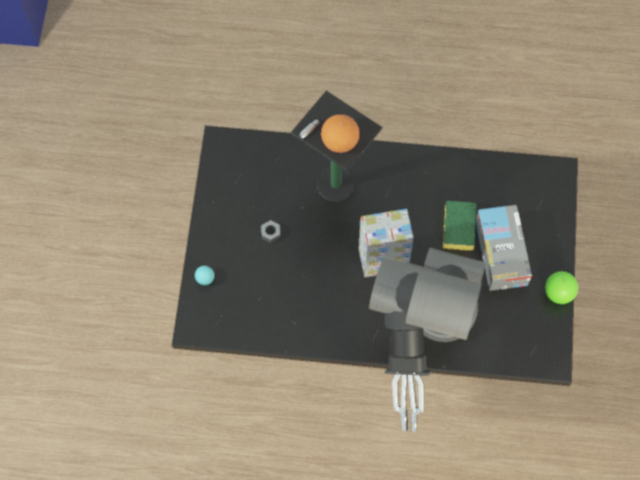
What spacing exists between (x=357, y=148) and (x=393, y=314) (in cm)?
35.1

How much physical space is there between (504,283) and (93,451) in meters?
1.368

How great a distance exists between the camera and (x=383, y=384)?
359.7 cm

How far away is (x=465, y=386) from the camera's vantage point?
3.593 meters

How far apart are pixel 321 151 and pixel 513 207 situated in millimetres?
458

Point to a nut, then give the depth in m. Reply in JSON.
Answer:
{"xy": [270, 226], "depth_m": 2.814}

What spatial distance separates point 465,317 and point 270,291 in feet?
1.888

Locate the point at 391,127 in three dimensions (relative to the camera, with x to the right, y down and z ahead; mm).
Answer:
(215, -338, 3902)

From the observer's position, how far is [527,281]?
2.746 metres

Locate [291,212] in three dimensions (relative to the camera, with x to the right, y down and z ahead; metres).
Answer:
(-0.062, -0.060, 2.839)

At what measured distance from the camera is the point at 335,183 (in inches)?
111.32

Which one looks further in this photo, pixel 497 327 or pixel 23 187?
pixel 23 187

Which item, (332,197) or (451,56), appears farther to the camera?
(451,56)

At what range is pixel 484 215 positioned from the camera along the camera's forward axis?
2.765 metres

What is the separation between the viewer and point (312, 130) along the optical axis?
2.606 m

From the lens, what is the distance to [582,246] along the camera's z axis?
375.1 cm

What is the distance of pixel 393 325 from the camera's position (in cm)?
249.2

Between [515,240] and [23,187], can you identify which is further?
[23,187]
